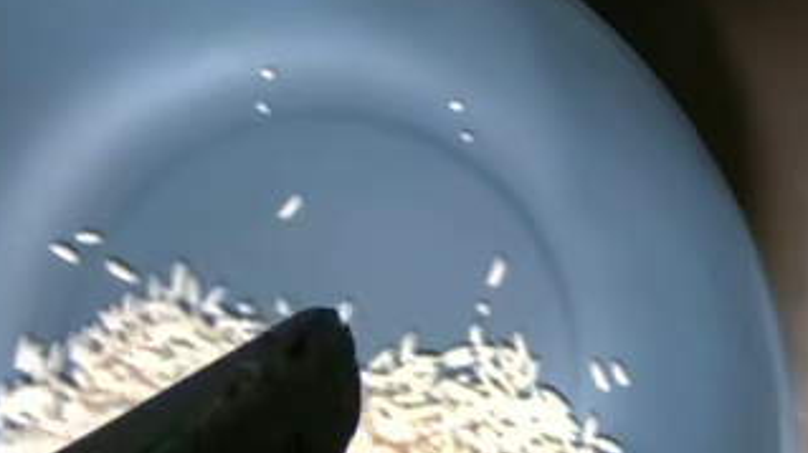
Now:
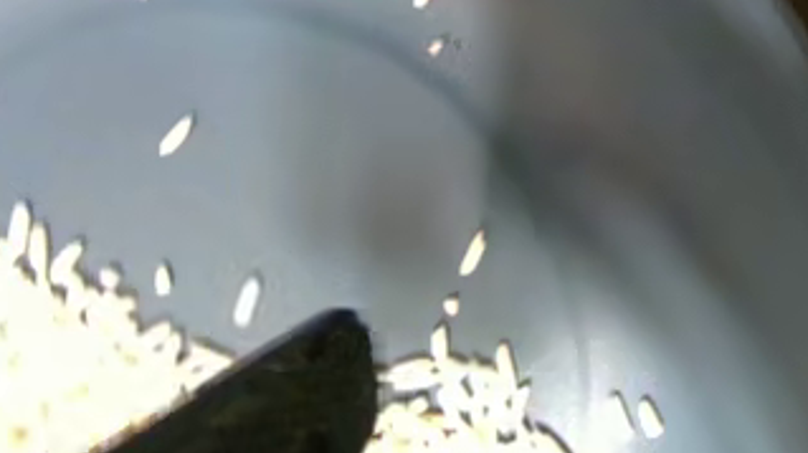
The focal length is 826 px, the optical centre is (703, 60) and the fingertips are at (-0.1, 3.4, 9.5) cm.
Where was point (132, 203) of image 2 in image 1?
[258, 255]
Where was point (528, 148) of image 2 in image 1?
[530, 200]
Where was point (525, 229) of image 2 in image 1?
[532, 254]
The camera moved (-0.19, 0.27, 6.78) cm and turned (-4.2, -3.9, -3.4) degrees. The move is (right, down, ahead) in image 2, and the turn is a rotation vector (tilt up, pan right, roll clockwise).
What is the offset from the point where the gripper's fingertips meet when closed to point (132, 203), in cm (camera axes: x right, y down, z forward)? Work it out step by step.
In image 1: (258, 255)
Lens distortion: small
With the camera's turn undone = (258, 255) rotated by (4.2, 3.9, 3.4) degrees = (325, 163)
Parallax in x = 325 - 132 = 193 px
Pixels from centre = 325 - 703 = -378 px
Depth = (focal length * move right - pixels from centre * move ahead) / parallax = (826 * (-0.19) - (-378) * 6.78) / 193 = (-156.94 - (-2562.84)) / 193 = 2405.9 / 193 = 12.5 cm
Right of the camera = (x - centre x) * depth / focal length = (132 - 703) * 12.5 / 826 = -8.6 cm
Down from the camera = (y - centre y) * depth / focal length = (203 - 60) * 12.5 / 826 = 2.2 cm
Offset = (right, down, depth) - fingertips = (-8.6, 2.2, 12.5) - (-0.1, 3.4, 9.5) = (-8.5, -1.2, 3.0) cm
Between the fingers? no
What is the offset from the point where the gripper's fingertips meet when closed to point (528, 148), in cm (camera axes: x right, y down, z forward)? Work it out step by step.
In image 1: (530, 200)
Lens distortion: small
With the camera's turn undone = (530, 200) rotated by (4.2, 3.9, 3.4) degrees = (583, 128)
Parallax in x = 583 - 528 = 55 px
Pixels from centre = 583 - 703 = -120 px
Depth = (focal length * move right - pixels from centre * move ahead) / parallax = (826 * (-0.19) - (-120) * 6.78) / 55 = (-156.94 - (-813.6)) / 55 = 656.66 / 55 = 11.9 cm
Right of the camera = (x - centre x) * depth / focal length = (528 - 703) * 11.9 / 826 = -2.5 cm
Down from the camera = (y - centre y) * depth / focal length = (148 - 60) * 11.9 / 826 = 1.3 cm
Offset = (right, down, depth) - fingertips = (-2.5, 1.3, 11.9) - (-0.1, 3.4, 9.5) = (-2.4, -2.1, 2.4) cm
Between the fingers? no
